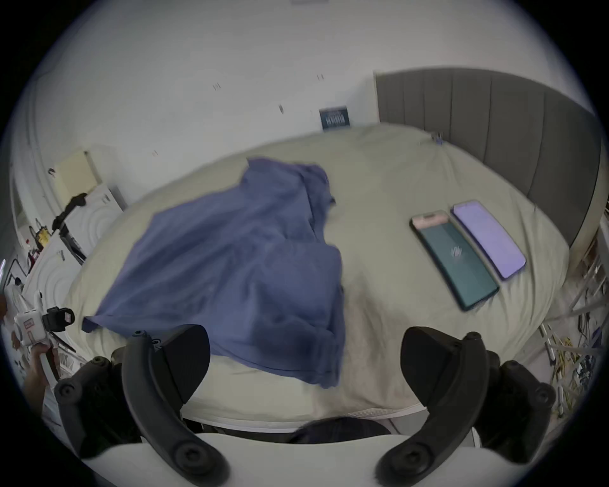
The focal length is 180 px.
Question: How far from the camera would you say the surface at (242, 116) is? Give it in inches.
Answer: 34.5 inches

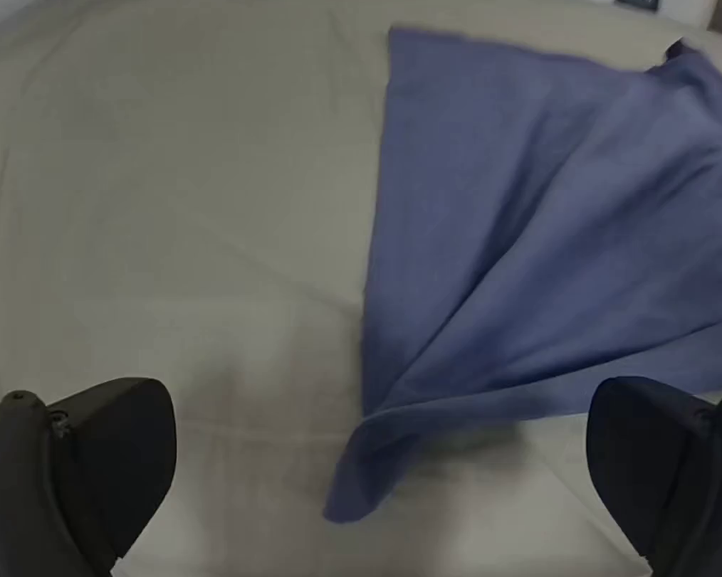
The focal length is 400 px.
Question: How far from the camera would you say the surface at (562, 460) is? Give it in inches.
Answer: 6.7 inches

